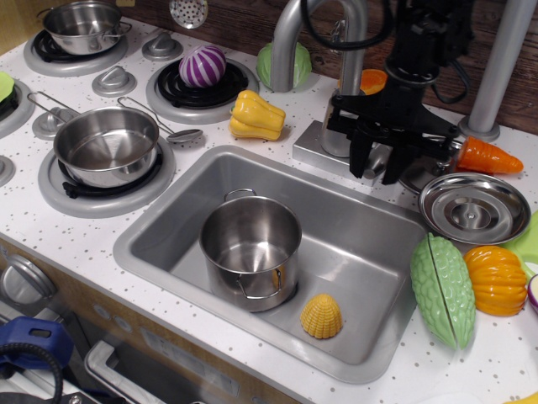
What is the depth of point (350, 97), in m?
0.416
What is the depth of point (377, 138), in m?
0.423
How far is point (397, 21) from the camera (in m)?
0.353
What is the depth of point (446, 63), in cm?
35.2
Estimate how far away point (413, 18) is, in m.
0.349
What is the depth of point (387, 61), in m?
0.373
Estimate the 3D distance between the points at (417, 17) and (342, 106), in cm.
8.7
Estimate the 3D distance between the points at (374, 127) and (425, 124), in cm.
4.1
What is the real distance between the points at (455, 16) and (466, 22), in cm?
2.2
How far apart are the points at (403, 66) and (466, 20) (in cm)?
5.1
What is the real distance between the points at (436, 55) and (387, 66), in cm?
3.4
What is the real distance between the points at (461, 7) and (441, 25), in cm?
3.7
